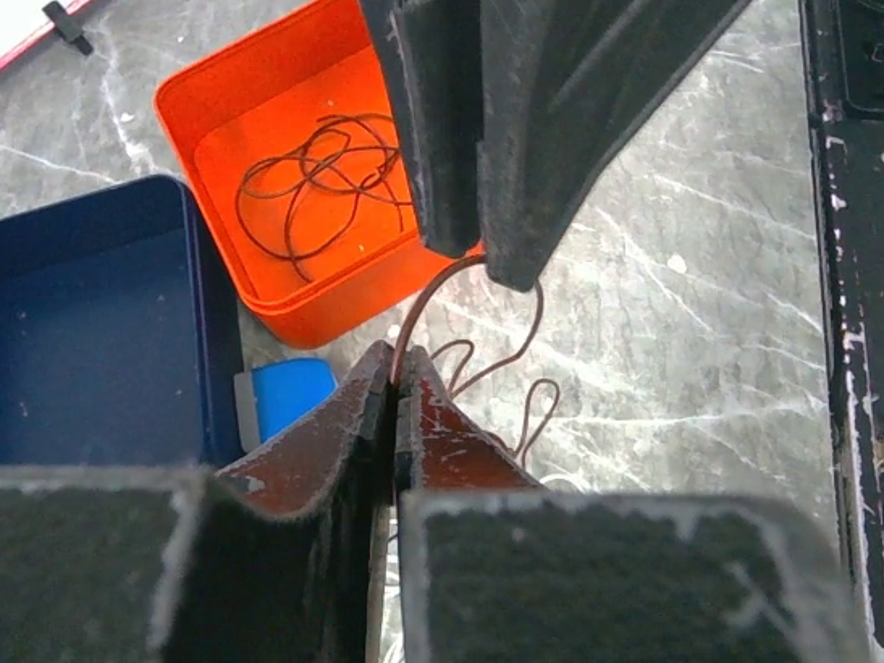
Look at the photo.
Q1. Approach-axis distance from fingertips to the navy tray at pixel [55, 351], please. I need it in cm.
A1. 14.7cm ahead.

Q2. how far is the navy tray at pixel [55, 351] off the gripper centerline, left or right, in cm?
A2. 22.0cm to the left to line up with the navy tray at pixel [55, 351].

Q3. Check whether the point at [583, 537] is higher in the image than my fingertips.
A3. No.

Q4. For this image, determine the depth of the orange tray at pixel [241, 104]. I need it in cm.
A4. Roughly 46.9cm.

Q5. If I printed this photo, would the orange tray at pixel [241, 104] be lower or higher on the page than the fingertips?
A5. In the photo, the orange tray at pixel [241, 104] appears higher than the fingertips.

